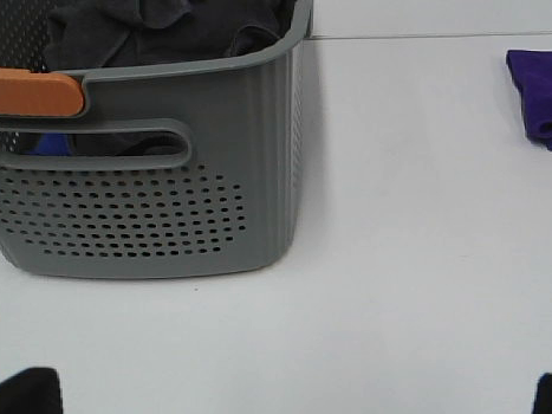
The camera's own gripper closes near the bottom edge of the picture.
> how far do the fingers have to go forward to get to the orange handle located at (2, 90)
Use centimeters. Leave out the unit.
21.8
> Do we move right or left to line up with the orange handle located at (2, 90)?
left
